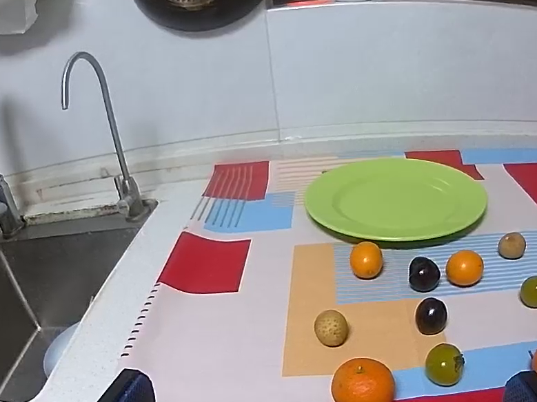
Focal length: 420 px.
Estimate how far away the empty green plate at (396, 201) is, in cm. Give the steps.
Real size ≈ 21.9 cm
Edge pixels: (303, 205), (486, 195)
Size in pixels = √((486 - 303)² + (205 - 195)²) = 183 px
Distance from the camera = focal length × real size / size in pixels = 420 × 21.9 / 183 = 50.3 cm
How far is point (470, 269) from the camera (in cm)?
35.9
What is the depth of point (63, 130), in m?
0.601
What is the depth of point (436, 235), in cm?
41.2
